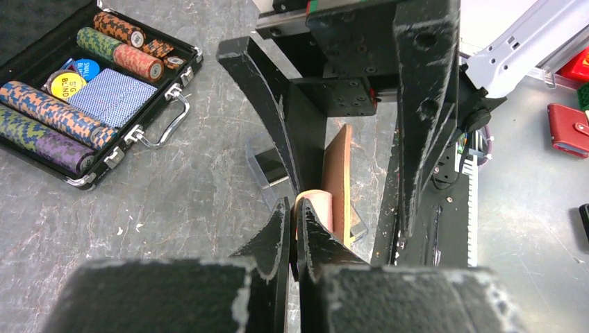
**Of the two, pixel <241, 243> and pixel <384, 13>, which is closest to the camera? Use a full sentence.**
Of pixel <241, 243> and pixel <384, 13>, the camera is closer to pixel <384, 13>.

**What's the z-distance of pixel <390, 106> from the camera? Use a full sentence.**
Pixel <390, 106> has a depth from the camera of 23 inches.

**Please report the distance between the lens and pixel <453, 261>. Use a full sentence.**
The range from the camera to pixel <453, 261> is 18 inches.

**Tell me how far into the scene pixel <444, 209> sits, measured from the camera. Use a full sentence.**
Pixel <444, 209> appears at a camera distance of 19 inches.

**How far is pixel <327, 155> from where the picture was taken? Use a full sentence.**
The range from the camera to pixel <327, 155> is 8 inches.

